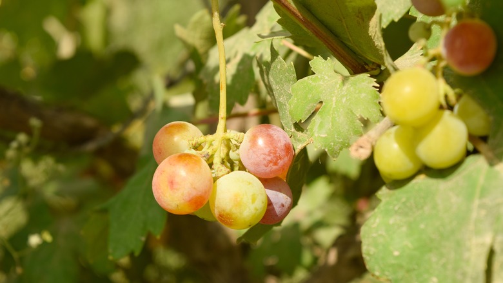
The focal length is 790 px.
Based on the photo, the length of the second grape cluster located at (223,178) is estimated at 4 cm.
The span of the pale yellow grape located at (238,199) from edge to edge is 2 cm.
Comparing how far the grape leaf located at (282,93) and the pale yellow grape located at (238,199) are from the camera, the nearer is the pale yellow grape.
